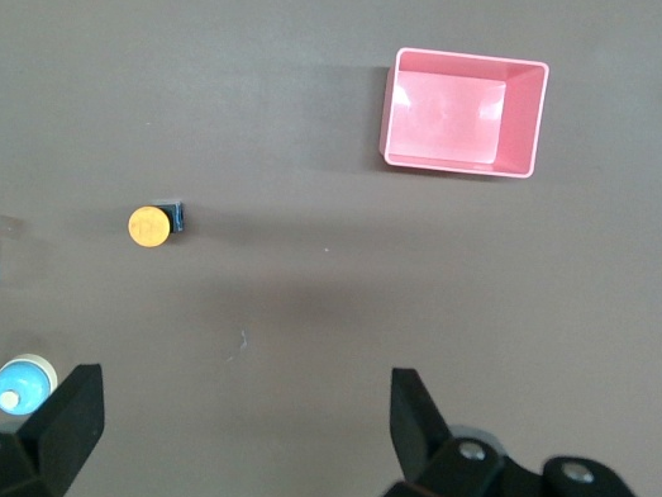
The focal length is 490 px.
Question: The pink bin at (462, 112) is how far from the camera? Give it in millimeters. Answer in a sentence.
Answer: The pink bin at (462, 112) has a depth from the camera of 526 mm.

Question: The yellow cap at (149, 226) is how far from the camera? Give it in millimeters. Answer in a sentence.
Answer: The yellow cap at (149, 226) has a depth from the camera of 462 mm.

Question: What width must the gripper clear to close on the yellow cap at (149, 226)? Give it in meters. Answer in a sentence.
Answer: To fit around the yellow cap at (149, 226), the fingers should spread 0.038 m.

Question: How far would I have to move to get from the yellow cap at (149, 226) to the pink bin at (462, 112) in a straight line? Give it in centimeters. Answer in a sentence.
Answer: The 3D distance between the yellow cap at (149, 226) and the pink bin at (462, 112) comes to 34.6 cm.

